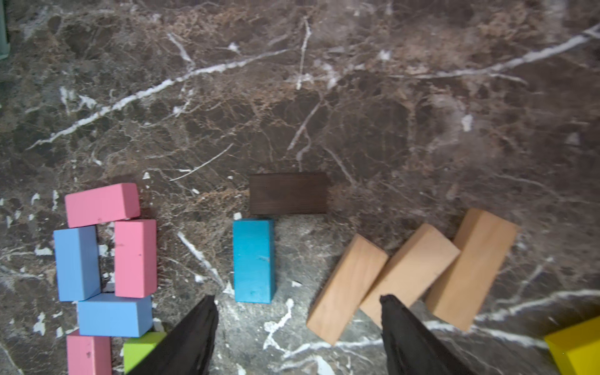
<question>Does moving the light-blue block @ (76, 245) a short way to the left in the image take it farther from the dark brown block @ (282, 193)?</question>
<answer>Yes.</answer>
<question>Printing this photo line by line beginning at the top, would the dark brown block @ (282, 193) start printing earlier than the light blue block @ (109, 315)?</question>
<answer>Yes.</answer>
<question>The light blue block @ (109, 315) would fall on which page of a book spread, left or right, if the image is printed mirrored?</question>
<answer>Right.</answer>
<question>If the image is rotated 180 degrees, which side of the dark brown block @ (282, 193) does the light-blue block @ (76, 245) end up on: left or right?</question>
<answer>Right.</answer>
